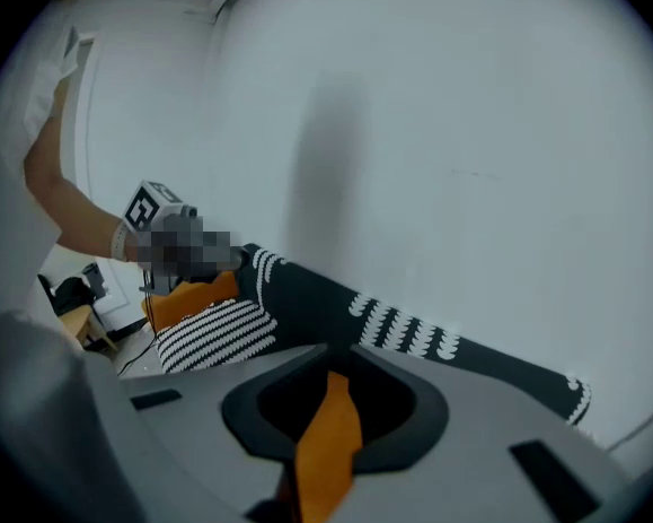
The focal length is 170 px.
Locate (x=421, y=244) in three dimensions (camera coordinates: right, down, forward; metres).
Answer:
(0.218, -0.040, 0.359)

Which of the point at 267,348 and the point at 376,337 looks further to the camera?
the point at 267,348

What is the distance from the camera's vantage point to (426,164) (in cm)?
29.5

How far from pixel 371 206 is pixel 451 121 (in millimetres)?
263

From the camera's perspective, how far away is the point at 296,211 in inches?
24.30

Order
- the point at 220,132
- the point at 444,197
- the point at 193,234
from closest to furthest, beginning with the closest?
the point at 193,234 → the point at 444,197 → the point at 220,132

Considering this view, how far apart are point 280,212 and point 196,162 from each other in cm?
111.0

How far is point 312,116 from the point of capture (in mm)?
433

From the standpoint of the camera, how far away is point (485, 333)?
0.969ft

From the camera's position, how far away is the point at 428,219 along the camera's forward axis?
1.090ft

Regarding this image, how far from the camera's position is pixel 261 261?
0.82 m

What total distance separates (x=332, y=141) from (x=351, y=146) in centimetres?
6.9

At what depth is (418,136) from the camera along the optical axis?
28.4 cm

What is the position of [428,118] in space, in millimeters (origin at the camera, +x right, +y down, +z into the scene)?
(204, -299, 256)

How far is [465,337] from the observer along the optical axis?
0.33 meters

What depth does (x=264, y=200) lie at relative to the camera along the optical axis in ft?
2.42

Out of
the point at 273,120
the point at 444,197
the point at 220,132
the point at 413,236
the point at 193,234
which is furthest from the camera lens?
the point at 220,132

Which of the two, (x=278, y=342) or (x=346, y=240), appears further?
(x=278, y=342)

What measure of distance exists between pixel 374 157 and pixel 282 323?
0.73 meters

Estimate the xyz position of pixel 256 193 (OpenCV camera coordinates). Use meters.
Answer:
(-0.339, -0.326, 0.768)

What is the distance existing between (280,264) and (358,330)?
0.44 m

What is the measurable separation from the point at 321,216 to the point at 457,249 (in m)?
0.39
